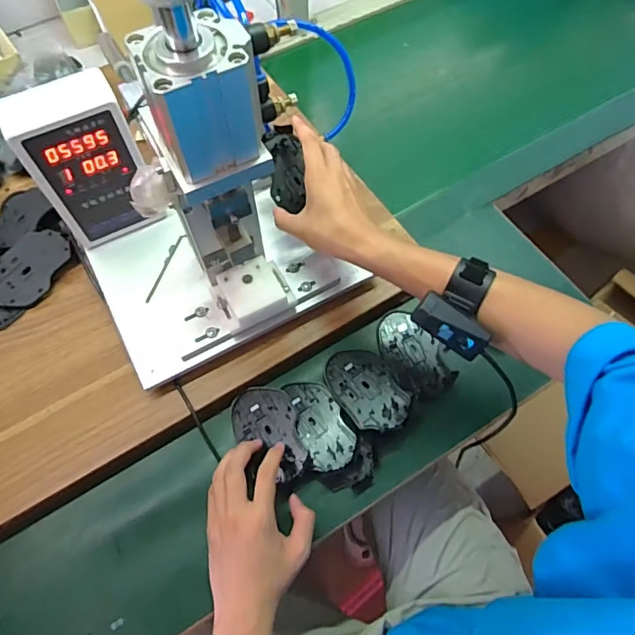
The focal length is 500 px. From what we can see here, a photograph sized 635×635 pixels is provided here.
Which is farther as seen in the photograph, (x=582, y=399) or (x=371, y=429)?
(x=371, y=429)

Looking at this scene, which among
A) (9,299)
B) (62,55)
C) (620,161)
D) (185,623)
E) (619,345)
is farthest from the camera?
(620,161)

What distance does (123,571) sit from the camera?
515 mm

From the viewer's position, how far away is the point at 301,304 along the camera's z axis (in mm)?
588

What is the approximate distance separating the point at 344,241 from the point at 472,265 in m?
0.125

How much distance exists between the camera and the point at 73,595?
497 millimetres

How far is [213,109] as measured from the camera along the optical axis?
1.042 feet

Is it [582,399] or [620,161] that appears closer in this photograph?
[582,399]

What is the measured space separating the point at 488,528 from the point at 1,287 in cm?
71.2

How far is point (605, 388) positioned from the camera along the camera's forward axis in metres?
0.390

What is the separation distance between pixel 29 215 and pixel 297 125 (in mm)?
381

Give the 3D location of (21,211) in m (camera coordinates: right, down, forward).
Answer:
(-0.396, -0.141, 0.665)

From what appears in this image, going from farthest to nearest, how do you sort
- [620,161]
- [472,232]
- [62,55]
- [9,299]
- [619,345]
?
[620,161] → [62,55] → [472,232] → [9,299] → [619,345]

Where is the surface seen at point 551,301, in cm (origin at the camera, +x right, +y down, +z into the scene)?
(20.9, -1.4, 44.3)

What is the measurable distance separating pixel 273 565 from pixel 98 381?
0.929ft

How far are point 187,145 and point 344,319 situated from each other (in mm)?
327

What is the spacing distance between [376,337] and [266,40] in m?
0.381

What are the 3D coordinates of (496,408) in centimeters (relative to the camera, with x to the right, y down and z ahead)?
(20.7, 10.5, 57.5)

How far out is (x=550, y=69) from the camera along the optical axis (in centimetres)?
86.6

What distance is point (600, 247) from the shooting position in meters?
1.489

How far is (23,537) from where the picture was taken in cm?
51.1

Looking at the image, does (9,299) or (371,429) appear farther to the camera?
(9,299)

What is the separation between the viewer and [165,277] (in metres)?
0.601
